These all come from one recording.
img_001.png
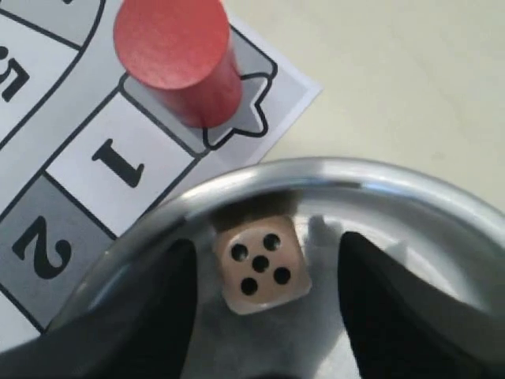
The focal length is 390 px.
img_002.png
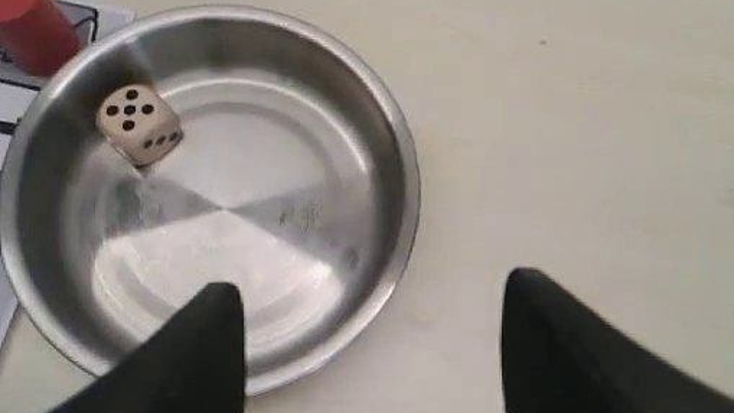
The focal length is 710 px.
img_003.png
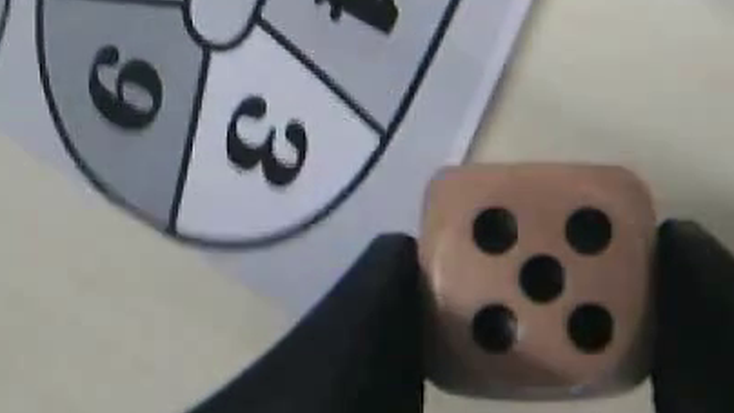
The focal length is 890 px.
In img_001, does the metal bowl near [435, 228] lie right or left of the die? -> right
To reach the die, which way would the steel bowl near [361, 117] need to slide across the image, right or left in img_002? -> left
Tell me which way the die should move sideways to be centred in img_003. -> left
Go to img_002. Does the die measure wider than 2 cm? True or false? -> true
